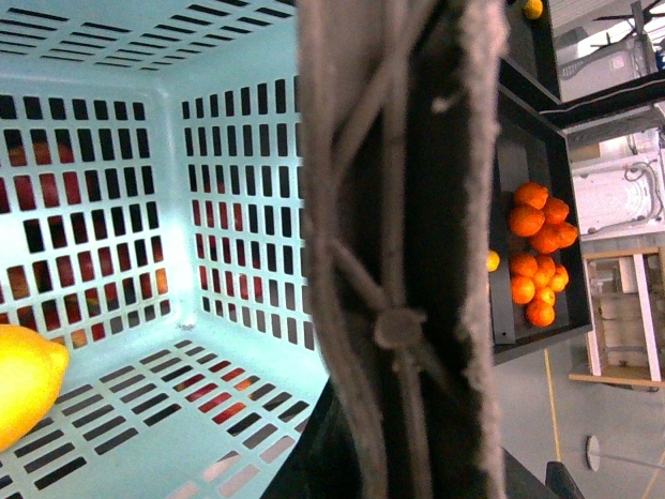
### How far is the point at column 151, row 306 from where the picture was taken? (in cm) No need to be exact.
That's 32 centimeters.

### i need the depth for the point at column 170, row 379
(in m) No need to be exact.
0.29 meters, roughly.

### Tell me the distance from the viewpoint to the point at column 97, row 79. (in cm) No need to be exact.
Around 27 centimeters.

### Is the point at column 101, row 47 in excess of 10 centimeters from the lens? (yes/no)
yes

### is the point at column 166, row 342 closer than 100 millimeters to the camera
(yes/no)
no

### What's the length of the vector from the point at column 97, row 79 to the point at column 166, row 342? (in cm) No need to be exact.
It comes to 19 centimeters.

